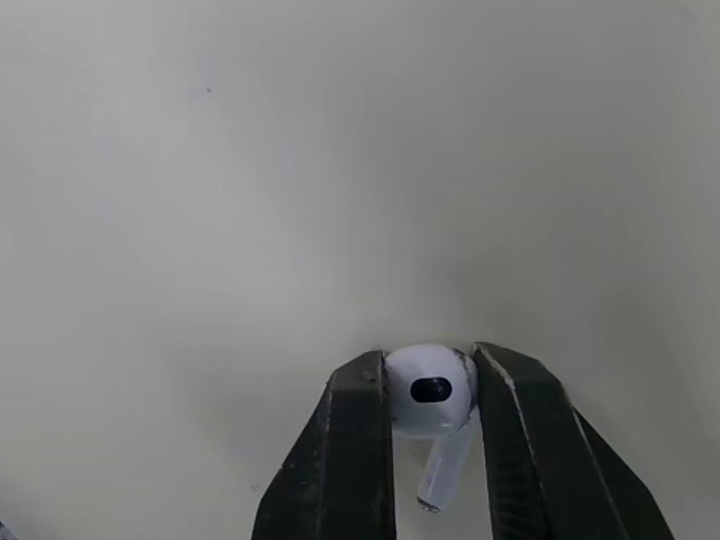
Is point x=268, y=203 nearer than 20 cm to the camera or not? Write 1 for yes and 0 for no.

1

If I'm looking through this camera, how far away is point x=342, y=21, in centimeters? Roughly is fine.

Around 9 cm

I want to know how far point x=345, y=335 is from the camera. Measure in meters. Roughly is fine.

Around 0.10 m

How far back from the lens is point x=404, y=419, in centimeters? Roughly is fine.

Around 9 cm

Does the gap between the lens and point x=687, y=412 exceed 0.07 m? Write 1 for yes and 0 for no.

1

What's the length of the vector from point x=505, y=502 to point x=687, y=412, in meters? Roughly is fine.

Around 0.05 m

